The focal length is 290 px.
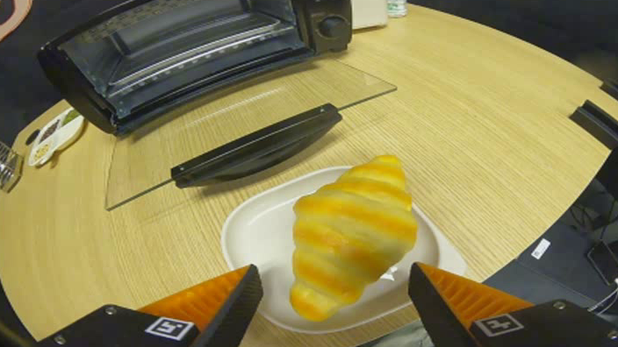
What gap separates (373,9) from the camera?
0.416m

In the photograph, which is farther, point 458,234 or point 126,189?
point 126,189

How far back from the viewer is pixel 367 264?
146 mm

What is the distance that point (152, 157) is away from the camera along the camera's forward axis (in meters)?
0.293

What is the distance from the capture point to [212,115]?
1.051 feet

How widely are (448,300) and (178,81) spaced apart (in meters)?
0.398

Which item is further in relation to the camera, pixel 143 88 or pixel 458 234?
pixel 143 88

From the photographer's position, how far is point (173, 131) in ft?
1.031

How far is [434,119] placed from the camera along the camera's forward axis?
0.266 m

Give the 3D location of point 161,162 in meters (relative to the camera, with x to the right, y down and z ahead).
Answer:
(-0.162, -0.014, 0.284)

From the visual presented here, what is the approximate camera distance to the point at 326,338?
0.167 meters

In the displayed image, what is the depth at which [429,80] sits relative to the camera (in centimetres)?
30.8

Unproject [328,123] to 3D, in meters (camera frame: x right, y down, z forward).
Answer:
(0.016, -0.048, 0.234)

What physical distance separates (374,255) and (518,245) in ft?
0.431

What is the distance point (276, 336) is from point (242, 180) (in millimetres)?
154

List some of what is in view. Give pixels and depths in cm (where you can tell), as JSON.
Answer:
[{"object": "toaster oven", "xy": [196, 39]}, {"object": "croissant", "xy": [351, 236]}, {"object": "white plate", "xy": [258, 231], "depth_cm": 22.5}]

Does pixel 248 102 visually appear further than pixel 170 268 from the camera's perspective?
Yes

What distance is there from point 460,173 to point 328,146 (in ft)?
0.407
